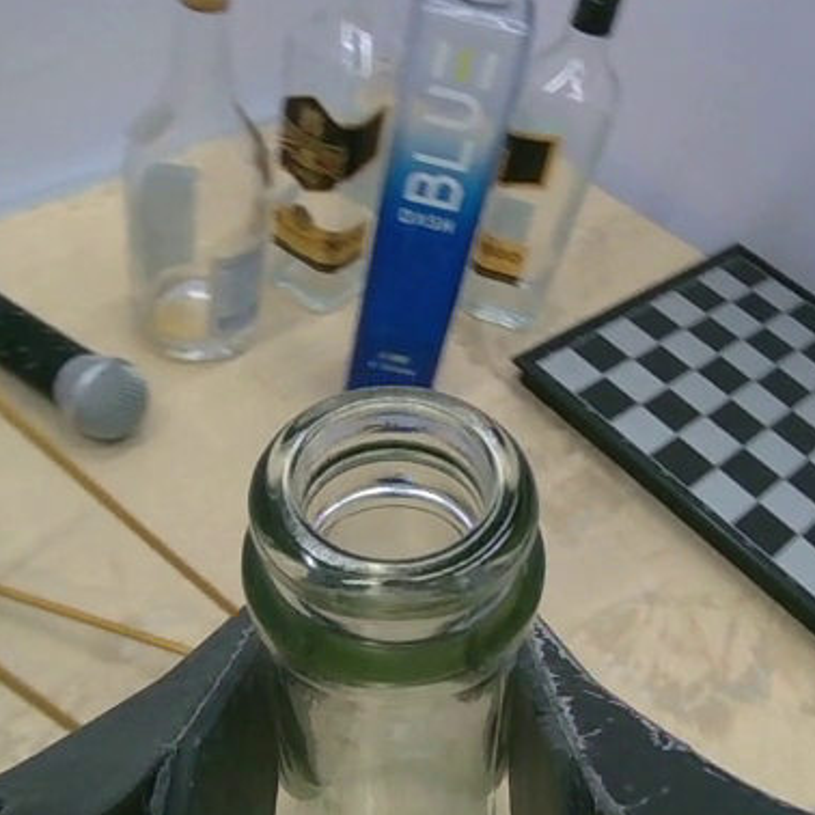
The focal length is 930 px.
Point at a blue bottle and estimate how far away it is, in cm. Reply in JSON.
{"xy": [471, 14], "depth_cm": 44.7}
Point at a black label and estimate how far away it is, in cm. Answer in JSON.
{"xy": [330, 149], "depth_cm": 60.1}
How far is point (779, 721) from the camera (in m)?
0.55
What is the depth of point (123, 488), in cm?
55.6
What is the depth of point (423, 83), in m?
0.47
